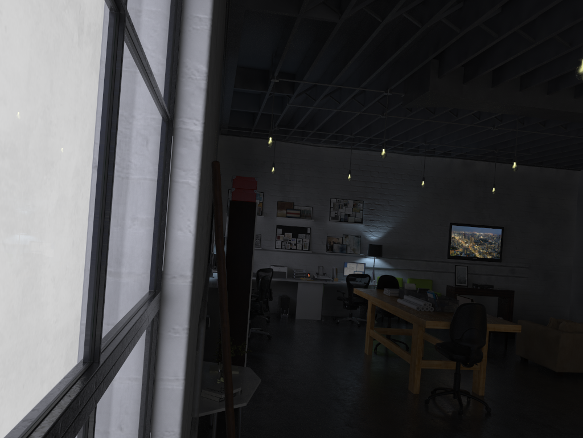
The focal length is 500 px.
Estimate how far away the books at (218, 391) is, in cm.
371.6
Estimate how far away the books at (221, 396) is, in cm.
372.6
